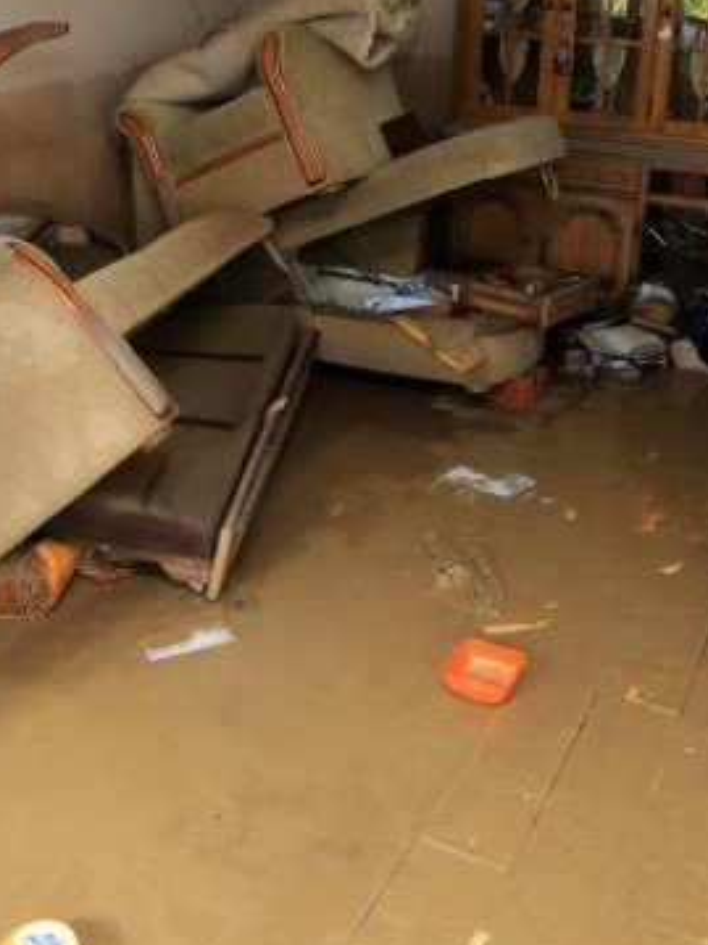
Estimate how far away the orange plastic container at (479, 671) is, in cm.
230.1
